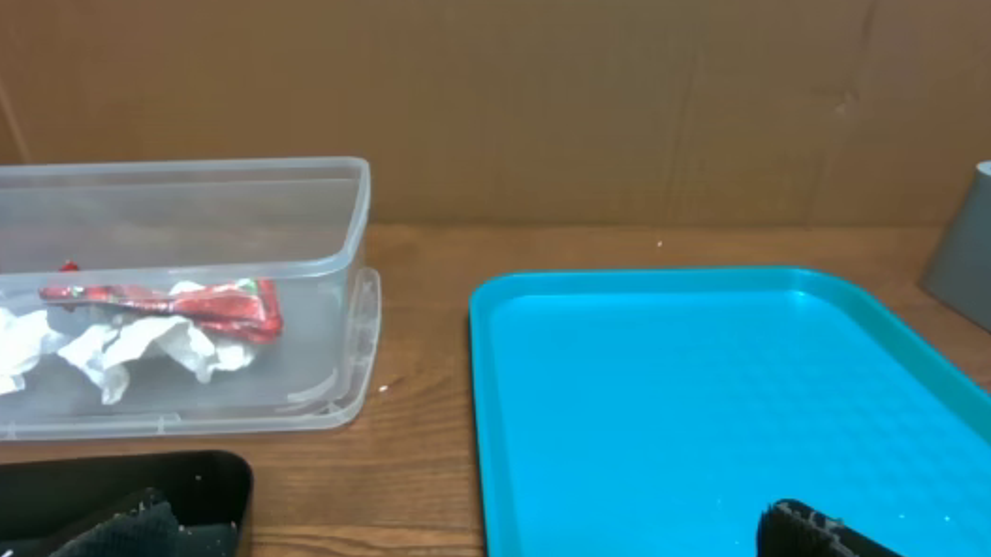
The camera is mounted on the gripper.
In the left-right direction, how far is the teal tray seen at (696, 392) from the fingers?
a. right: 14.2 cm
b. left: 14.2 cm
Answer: a
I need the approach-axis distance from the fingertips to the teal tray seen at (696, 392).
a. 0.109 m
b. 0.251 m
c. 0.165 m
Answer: b
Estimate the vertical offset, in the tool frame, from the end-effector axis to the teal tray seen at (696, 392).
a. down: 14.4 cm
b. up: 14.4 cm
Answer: a
